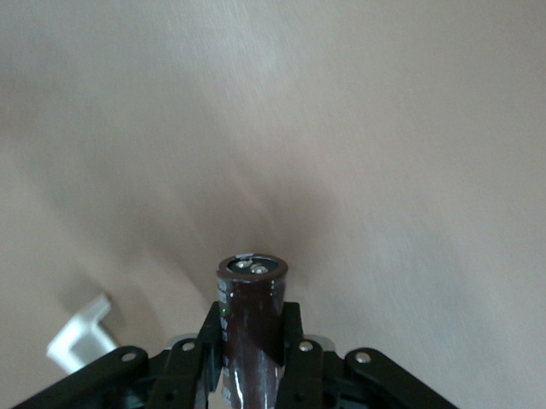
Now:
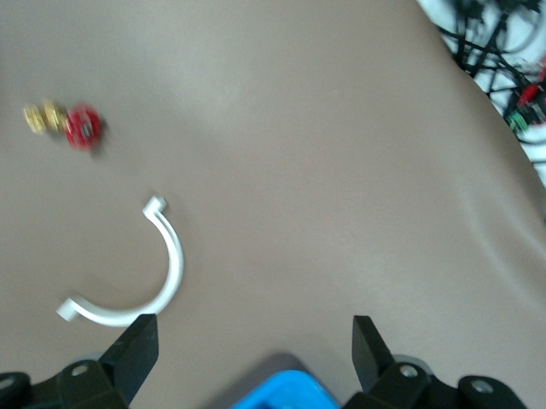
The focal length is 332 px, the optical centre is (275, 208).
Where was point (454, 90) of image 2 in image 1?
out of view
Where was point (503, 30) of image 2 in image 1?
out of view
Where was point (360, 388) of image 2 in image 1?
on the gripper
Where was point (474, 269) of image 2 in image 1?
out of view
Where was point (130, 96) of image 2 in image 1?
[25, 18]
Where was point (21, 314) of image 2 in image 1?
out of view
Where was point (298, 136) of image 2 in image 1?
[468, 184]
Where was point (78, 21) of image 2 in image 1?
out of view
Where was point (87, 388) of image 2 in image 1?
on the gripper
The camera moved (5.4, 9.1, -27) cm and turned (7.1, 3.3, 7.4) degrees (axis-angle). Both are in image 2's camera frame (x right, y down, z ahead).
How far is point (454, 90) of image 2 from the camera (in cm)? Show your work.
Same point in image 1: out of view, so can't triangulate
Depth ≈ 43.4 cm
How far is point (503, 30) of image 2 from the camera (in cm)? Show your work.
Same point in image 1: out of view, so can't triangulate
Depth ≈ 41.4 cm
